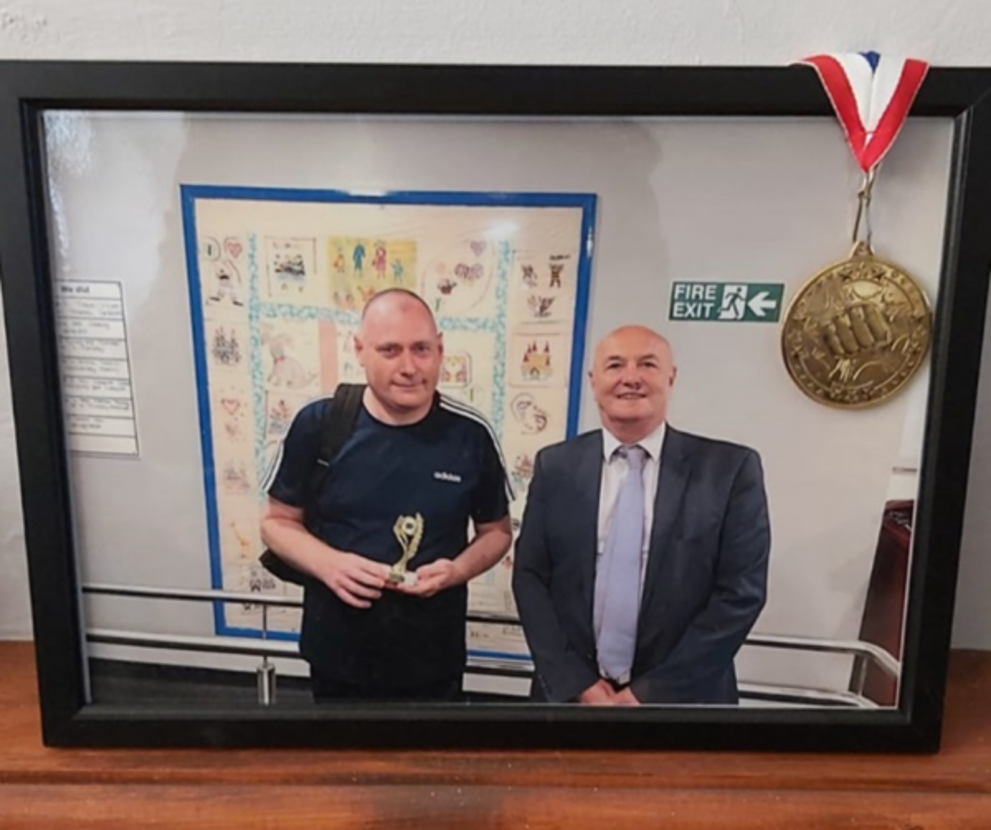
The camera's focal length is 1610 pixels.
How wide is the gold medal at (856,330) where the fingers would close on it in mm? 51 mm.
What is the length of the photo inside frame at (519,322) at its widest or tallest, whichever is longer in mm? 283 mm.
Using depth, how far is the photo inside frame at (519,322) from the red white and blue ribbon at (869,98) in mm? 133 mm.
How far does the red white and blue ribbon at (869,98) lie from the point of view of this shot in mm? 513 mm.
